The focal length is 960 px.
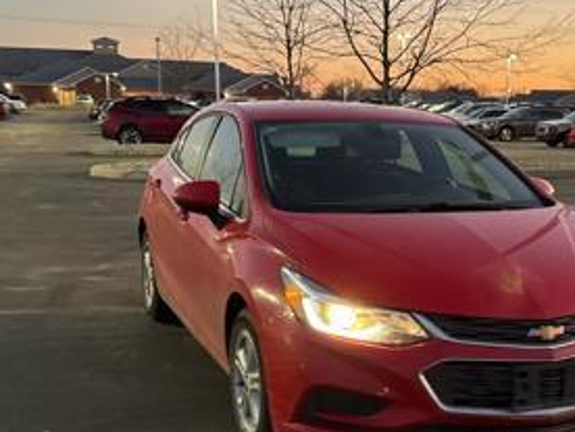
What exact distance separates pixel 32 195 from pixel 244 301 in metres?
14.7

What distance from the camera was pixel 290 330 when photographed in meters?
4.06

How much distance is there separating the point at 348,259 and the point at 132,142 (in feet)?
116

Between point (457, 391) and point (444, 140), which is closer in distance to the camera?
point (457, 391)

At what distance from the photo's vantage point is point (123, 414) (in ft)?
17.5

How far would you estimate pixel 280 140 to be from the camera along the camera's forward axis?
5.47m

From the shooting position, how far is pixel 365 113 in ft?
19.5

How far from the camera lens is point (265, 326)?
4246 millimetres

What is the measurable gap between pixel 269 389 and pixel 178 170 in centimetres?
282

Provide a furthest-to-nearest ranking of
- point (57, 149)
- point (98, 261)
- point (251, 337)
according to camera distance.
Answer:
point (57, 149) → point (98, 261) → point (251, 337)

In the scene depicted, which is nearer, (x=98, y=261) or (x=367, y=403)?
(x=367, y=403)

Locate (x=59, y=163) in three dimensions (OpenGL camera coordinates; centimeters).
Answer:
(-618, 137, -2789)

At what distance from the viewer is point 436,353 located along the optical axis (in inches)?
147

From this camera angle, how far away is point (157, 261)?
6.97 metres

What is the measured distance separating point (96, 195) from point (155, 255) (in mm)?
11898

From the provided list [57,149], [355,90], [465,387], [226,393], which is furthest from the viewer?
[355,90]

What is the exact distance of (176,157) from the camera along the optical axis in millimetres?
7016

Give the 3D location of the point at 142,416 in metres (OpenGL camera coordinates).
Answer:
(-0.78, -1.09, -5.29)

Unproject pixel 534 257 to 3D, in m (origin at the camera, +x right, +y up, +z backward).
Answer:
(1.11, -0.18, -4.23)

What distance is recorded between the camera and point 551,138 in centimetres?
4044

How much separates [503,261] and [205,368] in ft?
8.63

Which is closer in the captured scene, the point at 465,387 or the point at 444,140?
the point at 465,387

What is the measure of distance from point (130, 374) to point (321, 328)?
8.14 feet
